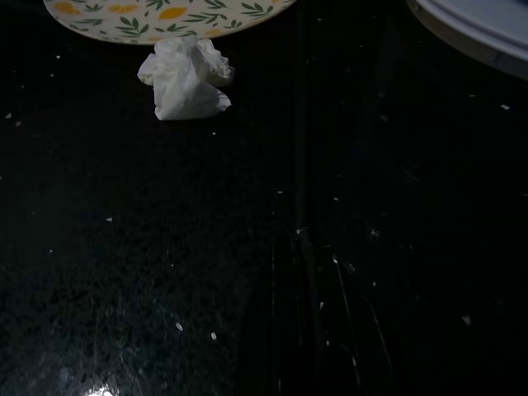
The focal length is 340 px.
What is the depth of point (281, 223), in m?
0.123
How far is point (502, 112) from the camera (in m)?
0.169
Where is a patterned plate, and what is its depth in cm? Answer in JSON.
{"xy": [156, 13], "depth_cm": 23.5}
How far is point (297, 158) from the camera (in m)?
0.144
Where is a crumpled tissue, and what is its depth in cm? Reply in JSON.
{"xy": [186, 78], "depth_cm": 16.3}
